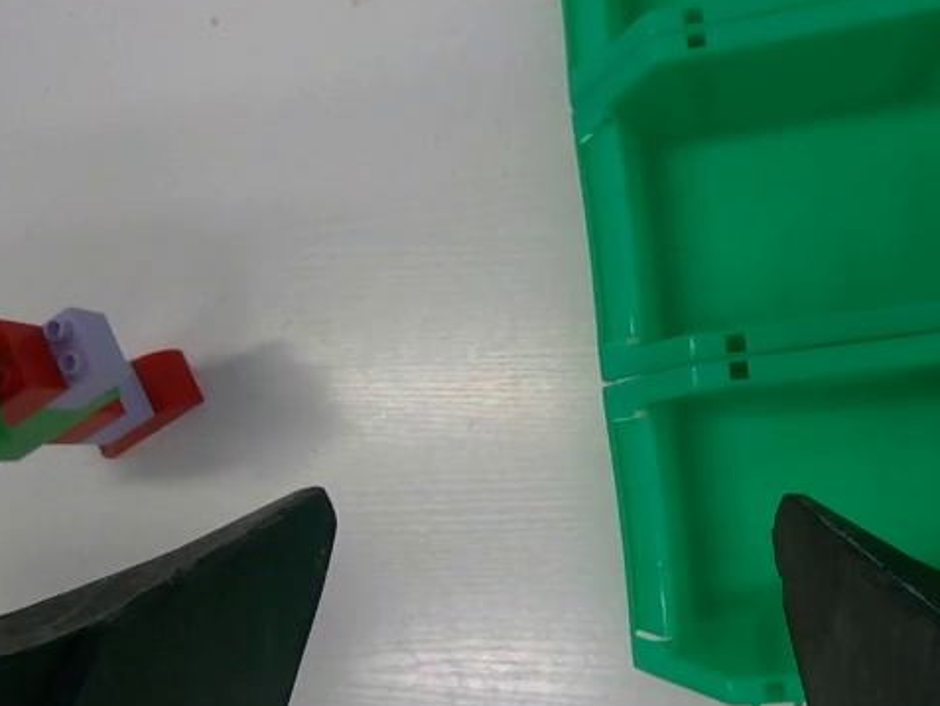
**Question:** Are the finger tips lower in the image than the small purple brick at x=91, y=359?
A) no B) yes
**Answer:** B)

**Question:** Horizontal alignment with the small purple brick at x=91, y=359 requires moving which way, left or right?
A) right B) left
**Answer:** B)

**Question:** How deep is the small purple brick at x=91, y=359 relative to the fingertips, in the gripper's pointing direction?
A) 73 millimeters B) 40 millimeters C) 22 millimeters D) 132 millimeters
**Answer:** D)

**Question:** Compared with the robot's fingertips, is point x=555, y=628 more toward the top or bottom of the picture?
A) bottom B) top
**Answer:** A)

